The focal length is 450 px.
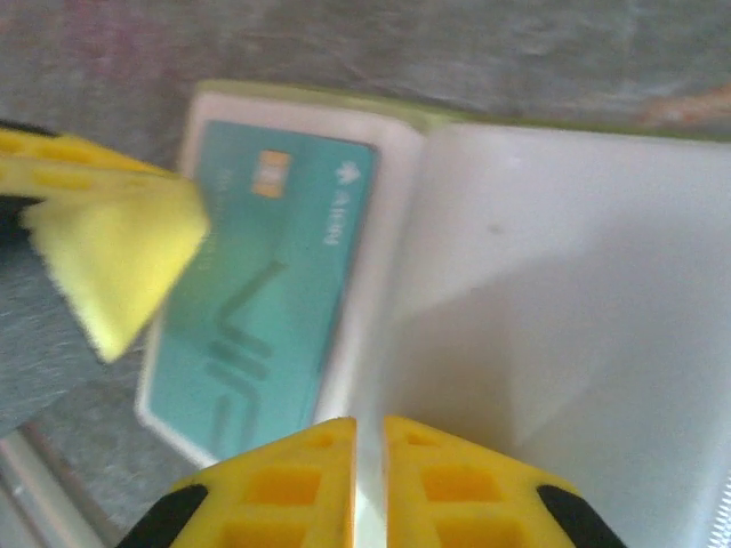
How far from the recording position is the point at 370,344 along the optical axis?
0.318 feet

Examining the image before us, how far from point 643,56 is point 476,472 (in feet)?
0.262

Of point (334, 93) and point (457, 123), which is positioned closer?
point (457, 123)

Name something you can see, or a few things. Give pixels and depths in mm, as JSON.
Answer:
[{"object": "credit card", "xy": [275, 275], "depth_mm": 107}]

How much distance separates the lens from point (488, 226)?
3.31 inches

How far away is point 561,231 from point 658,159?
0.018m

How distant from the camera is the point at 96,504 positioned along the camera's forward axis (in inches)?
6.53

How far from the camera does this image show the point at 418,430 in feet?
0.269

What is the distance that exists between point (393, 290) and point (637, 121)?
5.6cm

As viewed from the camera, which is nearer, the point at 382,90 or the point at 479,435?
the point at 479,435

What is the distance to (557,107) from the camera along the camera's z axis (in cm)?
8.9

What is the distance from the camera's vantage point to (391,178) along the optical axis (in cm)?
9.6

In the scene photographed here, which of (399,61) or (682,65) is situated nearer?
(682,65)

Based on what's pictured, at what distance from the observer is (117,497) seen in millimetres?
159

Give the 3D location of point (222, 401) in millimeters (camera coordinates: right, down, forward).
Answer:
(-38, 34, 116)

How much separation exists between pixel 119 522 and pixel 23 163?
13.4 centimetres

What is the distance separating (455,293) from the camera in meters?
0.087

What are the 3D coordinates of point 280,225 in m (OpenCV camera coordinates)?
(-0.021, -0.011, 0.107)
